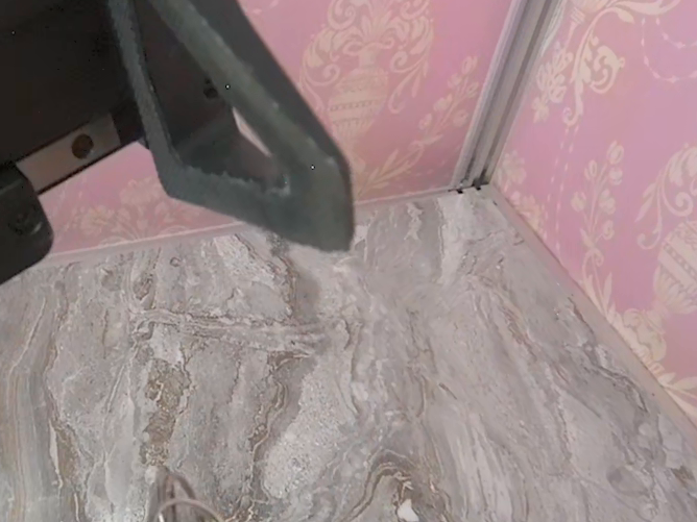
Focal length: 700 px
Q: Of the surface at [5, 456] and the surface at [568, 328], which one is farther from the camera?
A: The surface at [568, 328]
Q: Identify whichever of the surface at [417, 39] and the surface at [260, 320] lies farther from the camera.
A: The surface at [417, 39]
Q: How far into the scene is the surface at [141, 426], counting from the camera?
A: 64.4 centimetres
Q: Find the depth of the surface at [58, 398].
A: 64.4 centimetres
